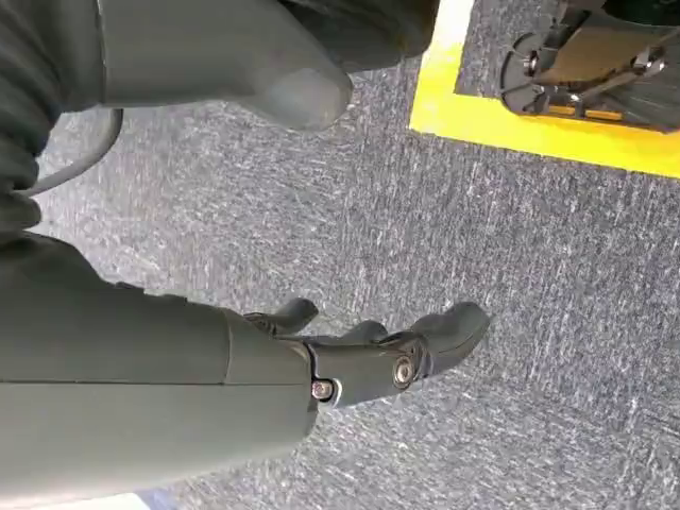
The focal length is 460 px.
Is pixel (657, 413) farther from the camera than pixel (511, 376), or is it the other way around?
Pixel (511, 376)

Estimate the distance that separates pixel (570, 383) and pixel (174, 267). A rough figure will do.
98 centimetres

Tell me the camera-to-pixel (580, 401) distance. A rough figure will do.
60 centimetres

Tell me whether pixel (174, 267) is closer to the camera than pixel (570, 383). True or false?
False

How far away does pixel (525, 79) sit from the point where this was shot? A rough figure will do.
57 centimetres

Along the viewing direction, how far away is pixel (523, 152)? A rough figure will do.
60 centimetres

